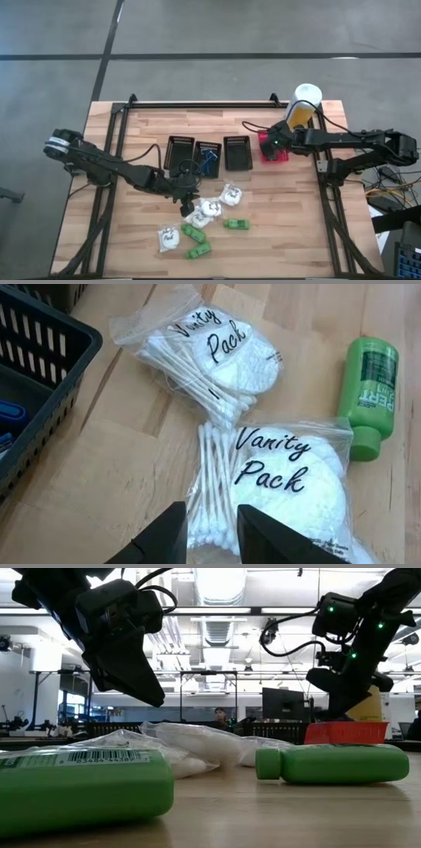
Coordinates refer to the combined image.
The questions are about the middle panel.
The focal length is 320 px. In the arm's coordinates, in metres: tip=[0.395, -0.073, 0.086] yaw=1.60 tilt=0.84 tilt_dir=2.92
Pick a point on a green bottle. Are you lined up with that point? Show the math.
Green bottle: at (368, 391)
Spot straight below the gripper: (167, 551)
Error right in the image ≈ 0.128 m
Error up in the image ≈ 0.105 m
Image right, in the arm's axes = (cos(yaw), sin(yaw)) = (cos(1.60), sin(1.60)) = (-0.029, 1.000)
Image up, in the arm's axes = (-sin(yaw), cos(yaw)) = (-1.000, -0.029)
Move = error right · image right + error up · image up = 0.128 · (-0.029, 1.000) + 0.105 · (-1.000, -0.029) = (-0.109, 0.125) m
New position = tip + move = (0.395, -0.073) + (-0.109, 0.125) = (0.286, 0.052) m
Length of the move = √((-0.109)² + 0.125²) = 0.166 m
Lined up (within 0.02 m)? 0.166 ≥ 0.02, so no
